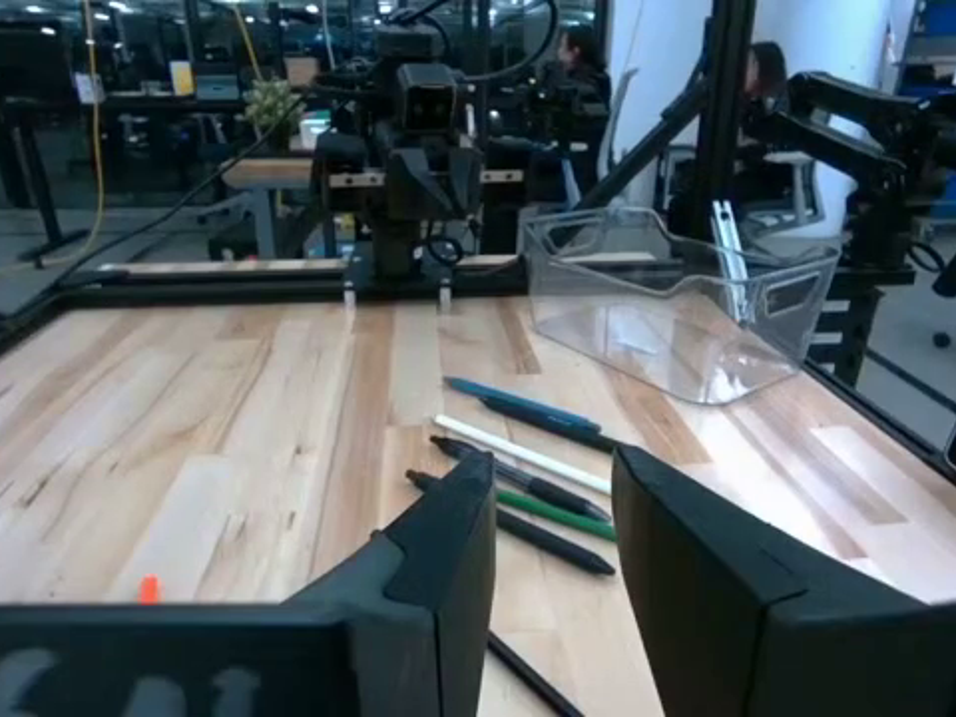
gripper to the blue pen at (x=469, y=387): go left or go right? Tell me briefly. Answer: Left, as far as I can tell.
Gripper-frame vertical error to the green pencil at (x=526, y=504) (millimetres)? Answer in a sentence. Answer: Shift 153 millimetres down to line up.
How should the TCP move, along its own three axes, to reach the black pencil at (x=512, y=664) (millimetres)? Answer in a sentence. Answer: Move the gripper 1 millimetre left, 163 millimetres down and 123 millimetres forward.
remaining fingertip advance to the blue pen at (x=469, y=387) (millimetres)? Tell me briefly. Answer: 392 millimetres along the approach axis.
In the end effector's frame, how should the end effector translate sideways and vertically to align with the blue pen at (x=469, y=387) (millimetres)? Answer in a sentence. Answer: In gripper coordinates, pointing the fingers straight at the blue pen at (x=469, y=387) calls for a shift of 29 millimetres left and 141 millimetres down.
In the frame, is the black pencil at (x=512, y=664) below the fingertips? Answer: Yes.
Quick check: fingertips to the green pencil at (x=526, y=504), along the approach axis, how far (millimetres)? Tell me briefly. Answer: 236 millimetres.
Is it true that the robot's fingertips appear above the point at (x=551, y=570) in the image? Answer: Yes.
